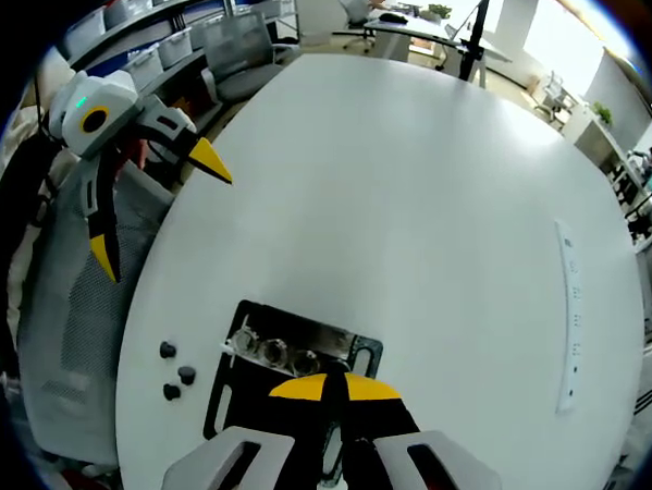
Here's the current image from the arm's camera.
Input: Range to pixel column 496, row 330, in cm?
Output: Roughly 18.1 centimetres.
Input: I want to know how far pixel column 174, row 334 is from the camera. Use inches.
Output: Roughly 7.7 inches.
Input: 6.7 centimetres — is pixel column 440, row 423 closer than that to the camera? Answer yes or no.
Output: No.
